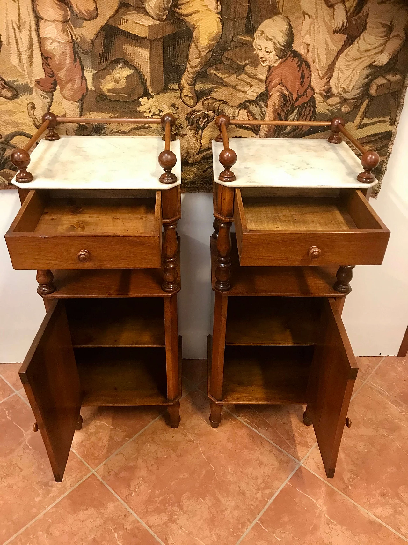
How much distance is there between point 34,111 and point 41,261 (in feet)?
1.73

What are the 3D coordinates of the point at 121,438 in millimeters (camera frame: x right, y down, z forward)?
(-298, 601, 1546)

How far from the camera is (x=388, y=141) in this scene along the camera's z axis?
4.42ft

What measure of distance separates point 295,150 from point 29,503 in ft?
4.49

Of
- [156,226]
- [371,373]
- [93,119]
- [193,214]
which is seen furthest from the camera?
[371,373]

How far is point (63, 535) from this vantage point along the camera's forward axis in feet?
4.18

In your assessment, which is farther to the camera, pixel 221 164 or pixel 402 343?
pixel 402 343

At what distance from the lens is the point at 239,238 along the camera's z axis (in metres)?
1.04

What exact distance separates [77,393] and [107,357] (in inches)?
9.3

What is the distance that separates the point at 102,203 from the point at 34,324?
28.8 inches

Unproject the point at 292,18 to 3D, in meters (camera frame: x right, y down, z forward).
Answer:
(0.24, -0.70, 1.17)

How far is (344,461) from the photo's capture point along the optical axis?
1480 mm

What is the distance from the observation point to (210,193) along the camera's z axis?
145 centimetres

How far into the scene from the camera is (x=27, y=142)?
1302 millimetres

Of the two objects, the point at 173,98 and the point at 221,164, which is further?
the point at 173,98

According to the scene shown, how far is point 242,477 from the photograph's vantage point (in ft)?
4.68

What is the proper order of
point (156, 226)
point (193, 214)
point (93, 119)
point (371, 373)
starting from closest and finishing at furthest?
point (156, 226), point (93, 119), point (193, 214), point (371, 373)

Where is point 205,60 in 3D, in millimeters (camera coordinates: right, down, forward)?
(3, -604, 1215)

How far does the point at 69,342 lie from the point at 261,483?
78 centimetres

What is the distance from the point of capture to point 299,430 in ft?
5.19

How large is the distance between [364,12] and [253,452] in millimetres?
1407

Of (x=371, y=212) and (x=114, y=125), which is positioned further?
(x=114, y=125)

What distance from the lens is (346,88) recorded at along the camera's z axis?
4.14ft
